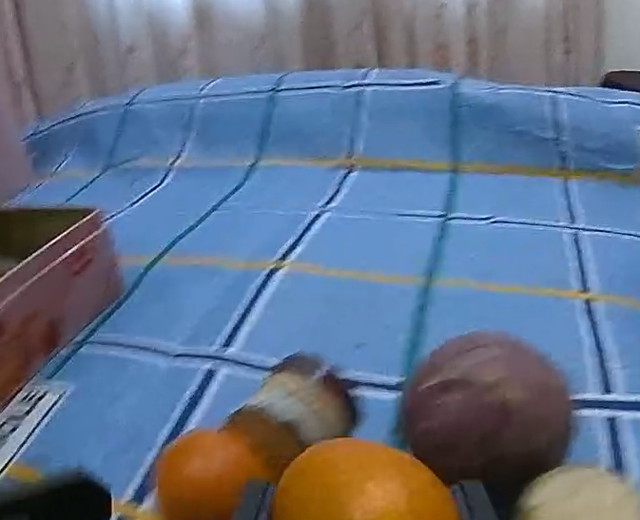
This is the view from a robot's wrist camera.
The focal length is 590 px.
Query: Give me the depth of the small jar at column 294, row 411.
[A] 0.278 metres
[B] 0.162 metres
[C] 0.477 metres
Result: [B]
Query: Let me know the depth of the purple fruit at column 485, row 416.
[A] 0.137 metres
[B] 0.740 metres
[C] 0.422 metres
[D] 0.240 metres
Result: [A]
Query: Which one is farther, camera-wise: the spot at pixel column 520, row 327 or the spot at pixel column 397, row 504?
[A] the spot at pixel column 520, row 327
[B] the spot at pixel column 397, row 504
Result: [A]
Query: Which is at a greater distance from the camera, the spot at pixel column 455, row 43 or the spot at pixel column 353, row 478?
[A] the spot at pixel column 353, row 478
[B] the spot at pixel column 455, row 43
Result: [B]
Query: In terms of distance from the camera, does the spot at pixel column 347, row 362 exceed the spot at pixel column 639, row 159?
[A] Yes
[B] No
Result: [B]
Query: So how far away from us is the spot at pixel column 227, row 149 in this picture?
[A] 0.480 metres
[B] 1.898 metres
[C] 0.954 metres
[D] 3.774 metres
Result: [A]
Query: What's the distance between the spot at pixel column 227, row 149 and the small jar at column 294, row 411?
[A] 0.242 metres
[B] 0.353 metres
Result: [B]
